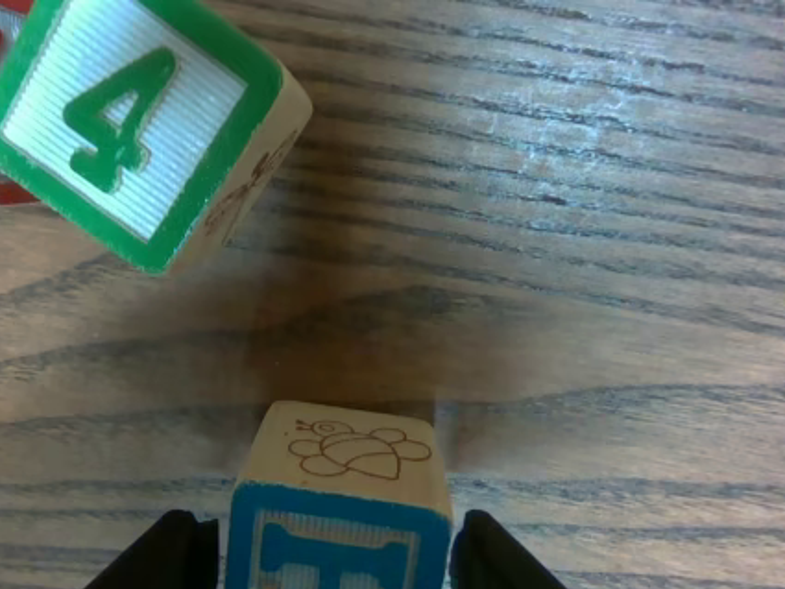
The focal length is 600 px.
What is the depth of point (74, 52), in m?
0.070
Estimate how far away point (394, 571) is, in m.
0.080
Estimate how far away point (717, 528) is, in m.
0.107
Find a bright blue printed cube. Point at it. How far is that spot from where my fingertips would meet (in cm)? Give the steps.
Where the fingertips would meet: pixel (306, 545), depth ~ 9.5 cm
Bright blue printed cube: pixel (340, 497), depth ~ 7.9 cm
Forward = object depth - fingertip depth = 7.9 - 9.5 = -1.6 cm
Right of the fingertips ~ 0.5 cm
Down from the fingertips ~ -1.2 cm
Straight-line distance = sqrt(forward**2 + right**2 + down**2) = sqrt((-1.6)**2 + 0.5**2 + (-1.2)**2) = 2.1 cm
